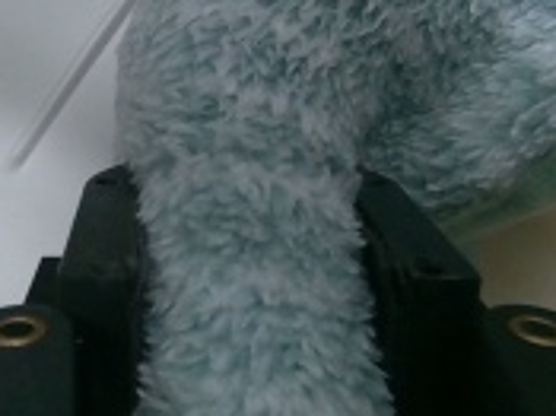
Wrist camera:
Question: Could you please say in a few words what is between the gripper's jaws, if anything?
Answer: A fluffy, grey-blue item

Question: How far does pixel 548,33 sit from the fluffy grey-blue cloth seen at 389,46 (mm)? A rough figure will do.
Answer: 21 millimeters

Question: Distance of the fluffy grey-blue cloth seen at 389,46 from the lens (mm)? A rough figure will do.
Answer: 91 millimeters

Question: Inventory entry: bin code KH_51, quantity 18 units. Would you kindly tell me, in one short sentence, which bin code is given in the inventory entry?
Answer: The bin code is KH_51.

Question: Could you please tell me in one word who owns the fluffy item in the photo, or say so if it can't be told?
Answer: Unknown

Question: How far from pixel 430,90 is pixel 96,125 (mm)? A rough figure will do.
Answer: 69 millimeters

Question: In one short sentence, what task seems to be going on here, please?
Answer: A gripper seems to be grasping or handling a soft, fluffy item.

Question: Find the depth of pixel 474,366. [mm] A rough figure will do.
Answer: 72 millimeters

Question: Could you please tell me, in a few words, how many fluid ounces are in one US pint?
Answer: 16 US fluid ounces

